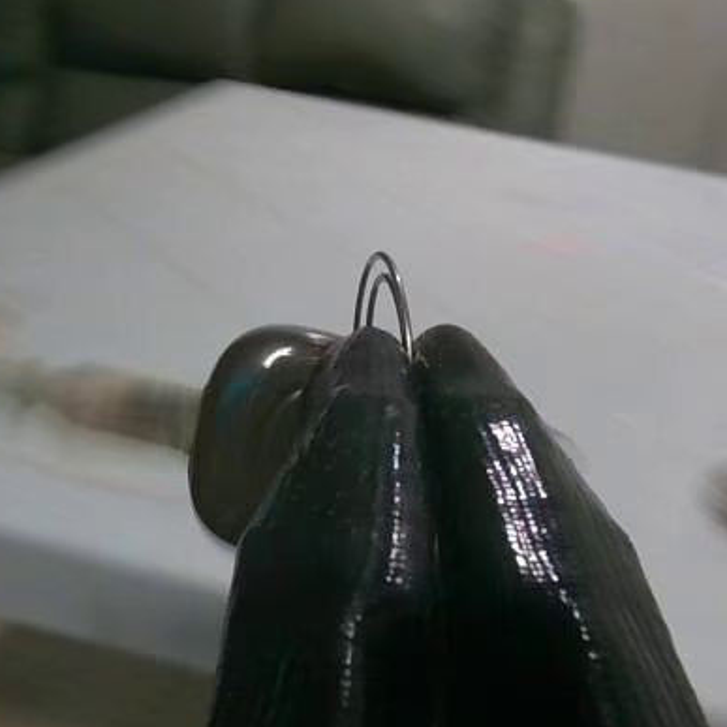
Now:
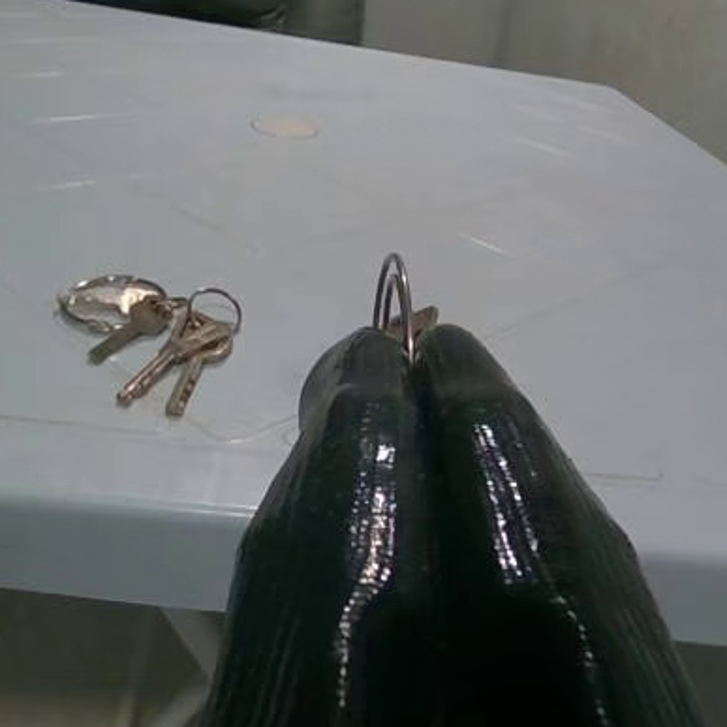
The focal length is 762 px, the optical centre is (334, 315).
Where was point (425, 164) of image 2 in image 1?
[696, 288]
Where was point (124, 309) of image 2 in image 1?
hidden
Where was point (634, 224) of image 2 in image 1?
out of view
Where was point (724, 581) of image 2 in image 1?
out of view
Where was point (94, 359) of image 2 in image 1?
hidden
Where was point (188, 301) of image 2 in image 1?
hidden
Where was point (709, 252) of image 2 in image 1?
out of view
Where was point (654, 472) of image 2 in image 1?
out of view
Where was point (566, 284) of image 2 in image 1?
out of view
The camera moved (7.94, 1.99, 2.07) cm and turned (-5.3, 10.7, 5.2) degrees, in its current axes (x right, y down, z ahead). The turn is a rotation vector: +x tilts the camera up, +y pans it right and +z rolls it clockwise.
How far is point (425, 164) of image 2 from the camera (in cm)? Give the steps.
Match in image 1: (696, 288)
Lens distortion: small
Without the rotation = (696, 288) rotated by (5.3, -10.7, -5.2) degrees = (530, 196)
Shift in x = 530 - 425 = 105 px
Pixels from centre = 530 - 334 = 196 px
Depth = (focal length × move right - pixels from centre × move ahead) / shift = (762 × 7.94 - 196 × 2.07) / 105 = (6050.28 - 405.72) / 105 = 5644.56 / 105 = 53.8 cm
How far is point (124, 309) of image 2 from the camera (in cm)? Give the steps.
Match in image 1: hidden, so can't triangulate
Estimated depth ≈ 29.4 cm
